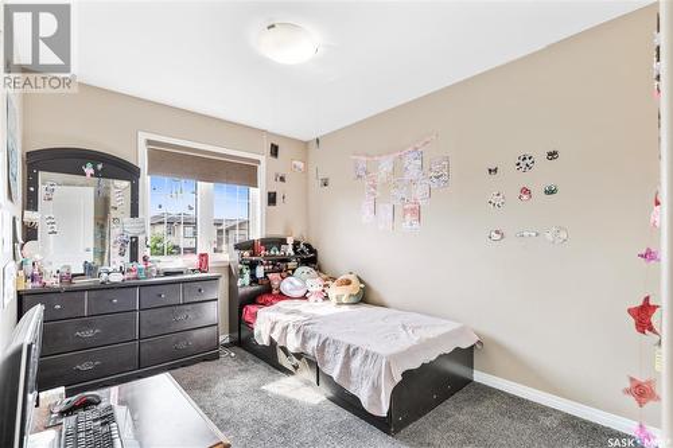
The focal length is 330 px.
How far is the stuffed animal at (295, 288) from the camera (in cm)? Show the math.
Opposite edges: (279, 287), (307, 287)
Physical span ~ 32.0 cm
Span in the image = 307 - 279 = 28 px
Distance = focal length * physical span / span in the image = 330 * 32.0 / 28 = 377.1 cm
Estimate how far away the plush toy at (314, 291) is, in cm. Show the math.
Opposite edges: (315, 277), (315, 302)
Physical span ~ 27.8 cm
Span in the image = 302 - 277 = 25 px
Distance = focal length * physical span / span in the image = 330 * 27.8 / 25 = 367.0 cm
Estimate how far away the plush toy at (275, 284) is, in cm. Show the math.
Opposite edges: (275, 272), (275, 293)
Physical span ~ 24.6 cm
Span in the image = 293 - 272 = 21 px
Distance = focal length * physical span / span in the image = 330 * 24.6 / 21 = 386.6 cm
